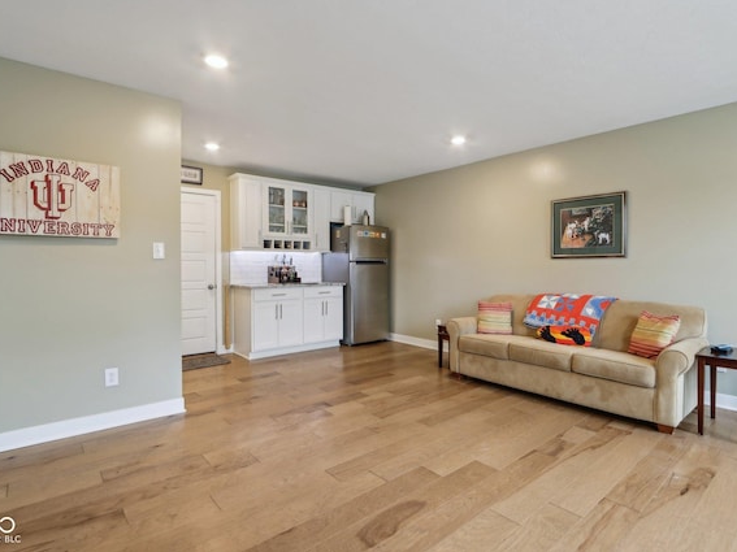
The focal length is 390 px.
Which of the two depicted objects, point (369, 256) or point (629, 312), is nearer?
point (629, 312)

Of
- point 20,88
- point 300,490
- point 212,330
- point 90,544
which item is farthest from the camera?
point 212,330

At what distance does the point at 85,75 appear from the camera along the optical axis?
277 centimetres

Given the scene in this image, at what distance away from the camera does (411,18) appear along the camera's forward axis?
2.09m

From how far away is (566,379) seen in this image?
10.5ft

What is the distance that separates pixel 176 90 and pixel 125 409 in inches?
94.8

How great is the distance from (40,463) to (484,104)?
154 inches

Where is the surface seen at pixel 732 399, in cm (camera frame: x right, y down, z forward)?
(296, 100, 314)

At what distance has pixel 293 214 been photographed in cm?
552

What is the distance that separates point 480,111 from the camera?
3306 mm

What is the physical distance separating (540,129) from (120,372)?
4127 millimetres

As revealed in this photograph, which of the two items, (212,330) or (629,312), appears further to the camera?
(212,330)

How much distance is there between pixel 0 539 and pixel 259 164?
14.1 ft

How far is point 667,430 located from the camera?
2715mm

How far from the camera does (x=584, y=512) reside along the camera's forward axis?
73.2 inches

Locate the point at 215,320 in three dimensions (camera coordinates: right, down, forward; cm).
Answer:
(-203, 58, 524)

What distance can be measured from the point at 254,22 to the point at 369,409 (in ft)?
9.03

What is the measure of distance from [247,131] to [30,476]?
3.09 metres

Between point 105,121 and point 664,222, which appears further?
point 664,222

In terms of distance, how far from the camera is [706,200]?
3201 millimetres

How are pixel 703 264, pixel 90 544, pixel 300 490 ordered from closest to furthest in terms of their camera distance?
pixel 90 544 < pixel 300 490 < pixel 703 264

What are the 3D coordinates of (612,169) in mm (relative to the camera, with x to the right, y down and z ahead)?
(2347, -1025, 3721)

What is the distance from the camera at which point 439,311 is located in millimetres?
5394
